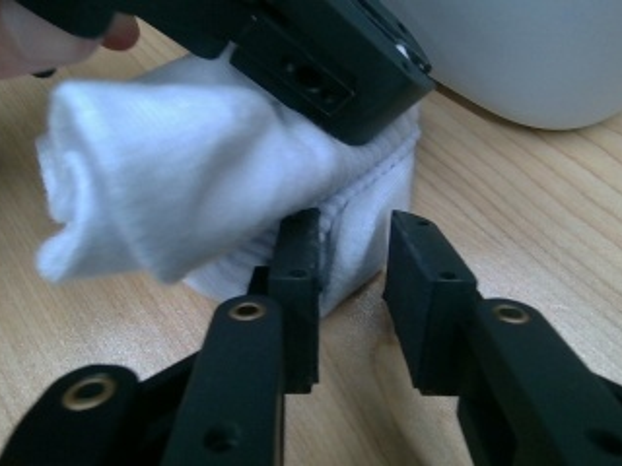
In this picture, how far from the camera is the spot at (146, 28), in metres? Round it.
0.17 metres
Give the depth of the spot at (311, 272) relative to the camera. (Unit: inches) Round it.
3 inches
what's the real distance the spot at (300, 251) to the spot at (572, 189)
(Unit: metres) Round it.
0.09 metres
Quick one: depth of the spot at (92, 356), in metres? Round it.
0.11 metres
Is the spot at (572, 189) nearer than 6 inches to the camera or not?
Yep
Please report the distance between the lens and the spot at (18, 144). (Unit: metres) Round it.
0.15 metres
